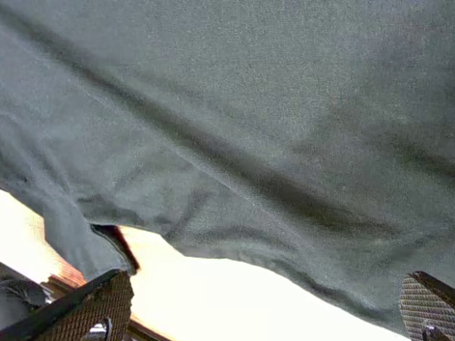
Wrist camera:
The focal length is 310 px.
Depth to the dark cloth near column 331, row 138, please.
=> approximately 16.3 cm
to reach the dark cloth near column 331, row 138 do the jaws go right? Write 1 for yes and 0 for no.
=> 1
